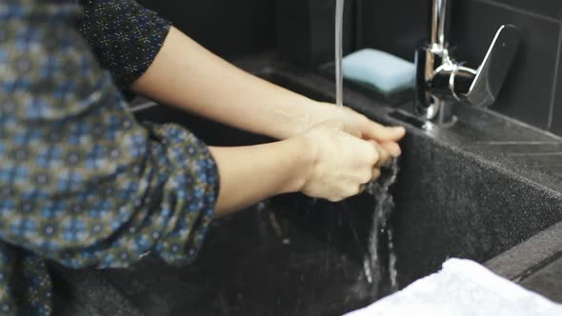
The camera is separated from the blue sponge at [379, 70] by 138.5 centimeters.
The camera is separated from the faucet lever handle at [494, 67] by 124.6 centimeters.
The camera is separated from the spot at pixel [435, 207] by 129.4 centimeters.
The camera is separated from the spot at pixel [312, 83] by 146.2 centimeters.
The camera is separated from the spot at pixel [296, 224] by 149.2 centimeters.
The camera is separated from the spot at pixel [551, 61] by 125.6 centimeters.
